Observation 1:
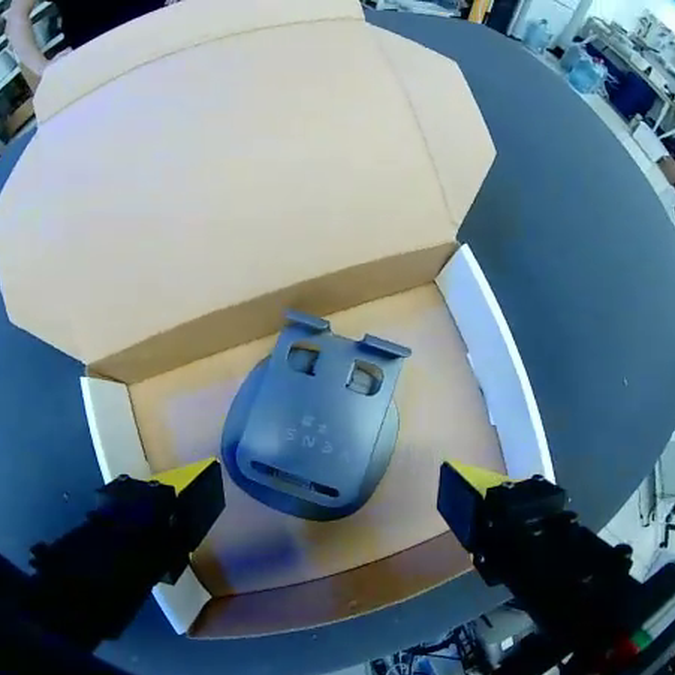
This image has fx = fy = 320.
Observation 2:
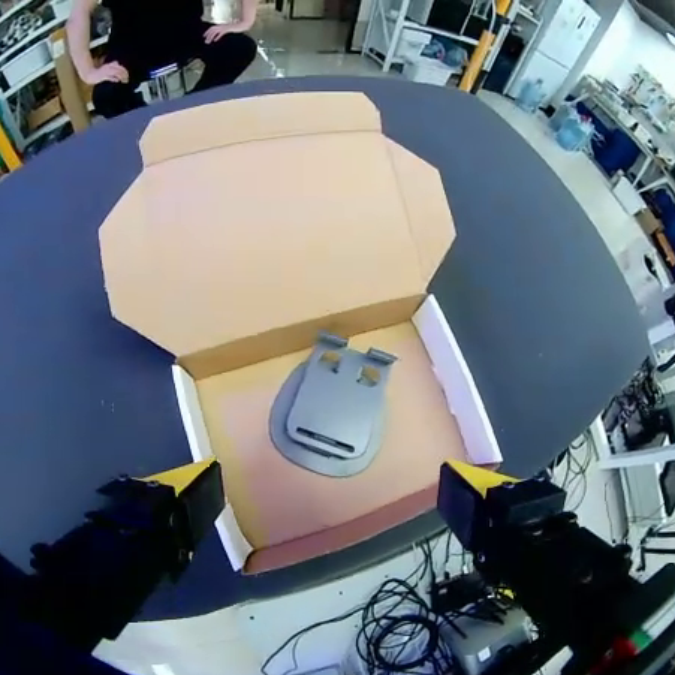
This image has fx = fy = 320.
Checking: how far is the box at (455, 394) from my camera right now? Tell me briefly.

9.1 inches or so.

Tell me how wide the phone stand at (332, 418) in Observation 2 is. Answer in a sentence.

That'd be about 3.2 inches.

